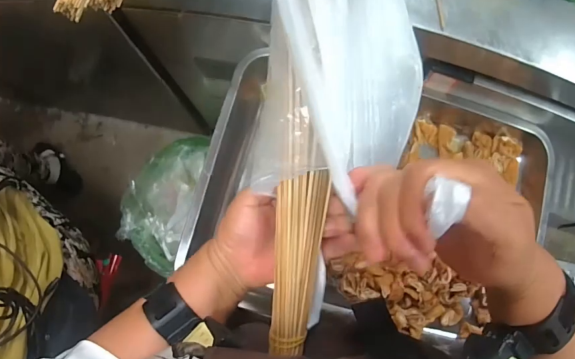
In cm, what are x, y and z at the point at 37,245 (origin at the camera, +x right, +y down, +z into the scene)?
(-41.3, 10.9, 58.3)

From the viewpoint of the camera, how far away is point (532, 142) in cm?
43.9

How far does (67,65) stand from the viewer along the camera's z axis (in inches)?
41.81

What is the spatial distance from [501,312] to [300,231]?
159mm

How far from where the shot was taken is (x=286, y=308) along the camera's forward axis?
30.0 cm

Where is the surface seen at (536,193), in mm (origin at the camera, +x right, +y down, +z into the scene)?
(294, 14, 420)

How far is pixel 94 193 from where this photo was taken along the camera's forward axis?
1.16m

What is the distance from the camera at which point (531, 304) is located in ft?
0.72

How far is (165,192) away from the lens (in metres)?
0.78

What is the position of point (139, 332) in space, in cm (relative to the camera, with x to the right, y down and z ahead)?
(-12.4, 13.0, 31.4)

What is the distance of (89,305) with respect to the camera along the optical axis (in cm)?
67.6

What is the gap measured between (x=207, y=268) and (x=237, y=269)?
2.6 centimetres

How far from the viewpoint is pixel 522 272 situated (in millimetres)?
200

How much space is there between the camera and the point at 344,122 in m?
0.25
